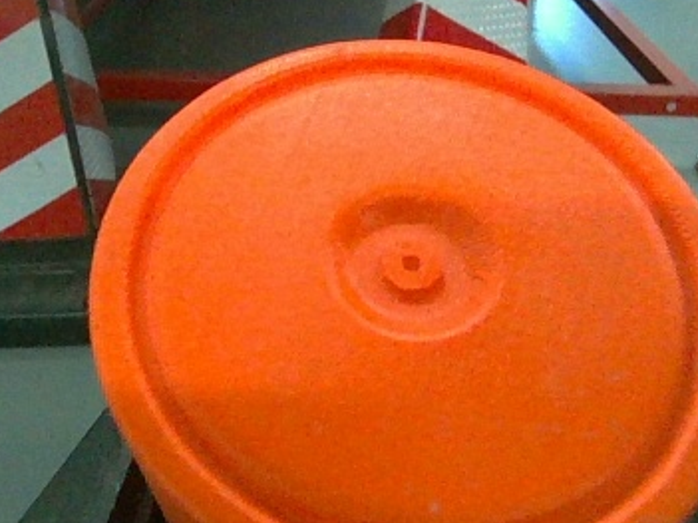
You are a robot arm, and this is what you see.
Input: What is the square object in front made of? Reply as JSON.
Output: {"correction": "The object in front is round, not square", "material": "looks like plastic"}
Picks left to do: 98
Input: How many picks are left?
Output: There are 98 picks left.
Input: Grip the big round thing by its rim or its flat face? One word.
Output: Rim
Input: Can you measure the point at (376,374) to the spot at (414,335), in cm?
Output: The distance is about 0.4 cm.
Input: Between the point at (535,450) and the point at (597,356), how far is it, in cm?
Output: ~0.9 cm
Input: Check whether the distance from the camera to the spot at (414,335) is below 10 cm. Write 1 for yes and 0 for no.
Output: 1
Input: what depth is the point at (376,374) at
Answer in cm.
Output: I'd say 6.3 cm.
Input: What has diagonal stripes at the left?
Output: A red and white striped panel
